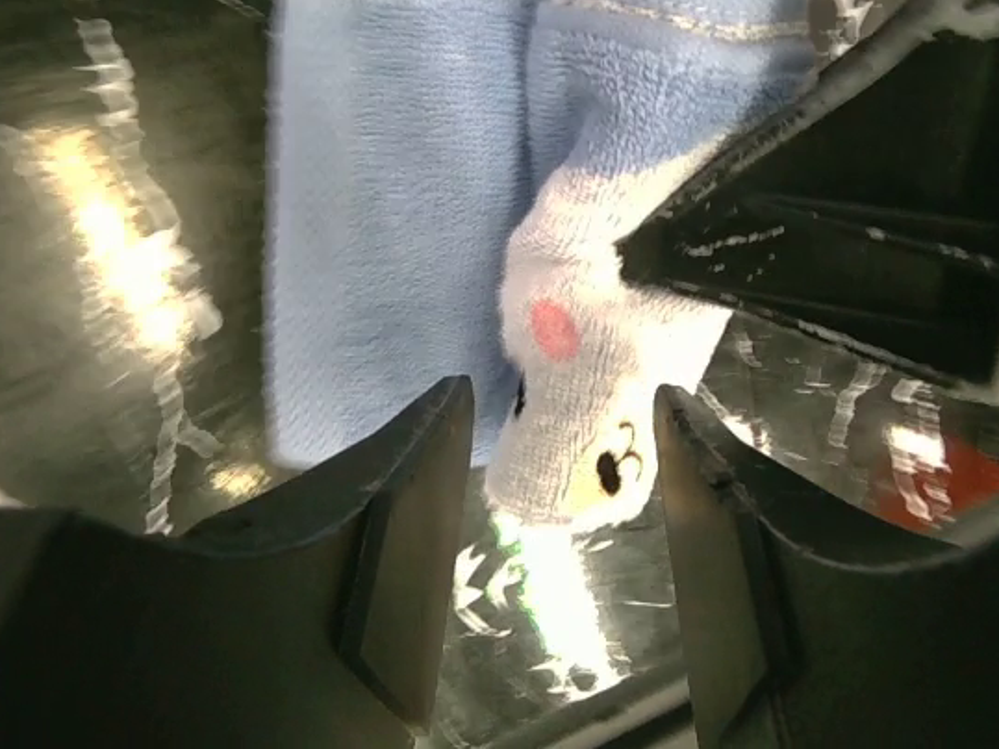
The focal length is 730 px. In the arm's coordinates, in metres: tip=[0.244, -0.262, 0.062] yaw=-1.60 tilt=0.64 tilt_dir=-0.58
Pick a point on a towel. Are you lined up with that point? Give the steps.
Towel: at (657, 58)
Where the gripper would land if lowered straight down: (533, 369)
Offset right in the image ≈ 0.016 m
Offset up in the image ≈ 0.067 m
Image right, in the arm's axes = (cos(yaw), sin(yaw)) = (cos(-1.60), sin(-1.60)) = (-0.029, -1.000)
Image up, in the arm's axes = (-sin(yaw), cos(yaw)) = (1.000, -0.029)
Move = offset right × image right + offset up × image up = 0.016 × (-0.029, -1.000) + 0.067 × (1.000, -0.029) = (0.067, -0.018) m
Goal = tip + move = (0.244, -0.262) + (0.067, -0.018) = (0.311, -0.280) m
Distance to move = √(0.067² + (-0.018)²) = 0.069 m
Lined up (within 0.02 m)? 0.069 ≥ 0.02, so no
